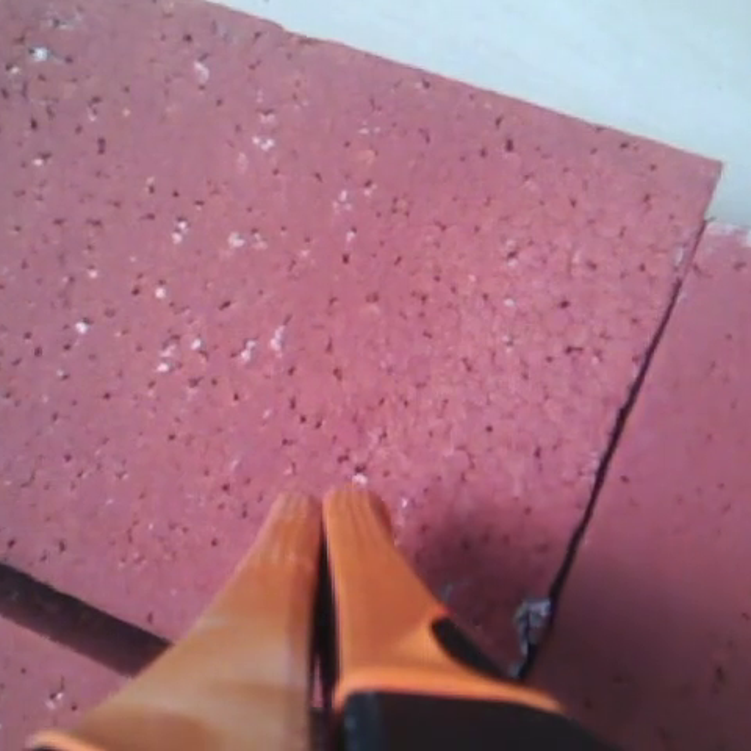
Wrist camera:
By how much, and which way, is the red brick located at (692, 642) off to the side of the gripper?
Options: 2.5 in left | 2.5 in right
2.5 in right
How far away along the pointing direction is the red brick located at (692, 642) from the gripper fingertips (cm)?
0.6 cm.
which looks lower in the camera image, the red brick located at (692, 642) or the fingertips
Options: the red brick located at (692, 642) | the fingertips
the red brick located at (692, 642)
